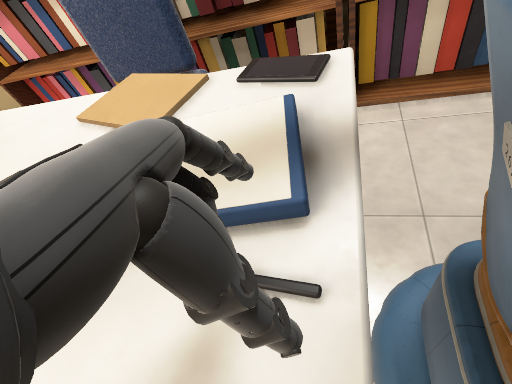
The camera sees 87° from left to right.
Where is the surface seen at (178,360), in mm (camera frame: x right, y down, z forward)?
(-65, 141, 227)

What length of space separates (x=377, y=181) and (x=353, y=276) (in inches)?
44.25

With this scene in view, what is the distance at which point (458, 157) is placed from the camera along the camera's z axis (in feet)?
3.977

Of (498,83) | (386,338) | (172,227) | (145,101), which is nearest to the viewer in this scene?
(172,227)

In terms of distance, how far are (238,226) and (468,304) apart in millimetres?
438

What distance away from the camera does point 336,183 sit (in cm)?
30.2

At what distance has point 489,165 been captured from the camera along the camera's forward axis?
3.760 feet

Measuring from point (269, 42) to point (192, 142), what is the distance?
1630 millimetres

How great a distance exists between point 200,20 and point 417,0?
1.158 meters

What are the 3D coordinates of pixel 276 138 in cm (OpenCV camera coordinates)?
(2.5, -6.5, 33.1)

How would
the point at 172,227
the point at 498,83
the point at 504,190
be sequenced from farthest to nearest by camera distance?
1. the point at 504,190
2. the point at 498,83
3. the point at 172,227

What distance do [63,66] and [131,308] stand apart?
2.141 m

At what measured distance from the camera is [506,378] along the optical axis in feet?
1.249

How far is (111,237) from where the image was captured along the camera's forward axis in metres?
0.065

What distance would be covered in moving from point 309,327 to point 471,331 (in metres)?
0.391

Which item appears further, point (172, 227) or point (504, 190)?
point (504, 190)

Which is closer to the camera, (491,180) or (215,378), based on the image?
(215,378)

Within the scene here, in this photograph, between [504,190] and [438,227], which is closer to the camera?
[504,190]

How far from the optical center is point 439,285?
0.545m

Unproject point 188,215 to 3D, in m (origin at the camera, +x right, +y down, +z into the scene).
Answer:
(-0.022, 0.007, 0.087)

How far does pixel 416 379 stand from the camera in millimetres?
624

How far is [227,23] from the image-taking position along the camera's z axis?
1462 mm

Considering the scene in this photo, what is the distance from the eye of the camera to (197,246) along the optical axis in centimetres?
8.8
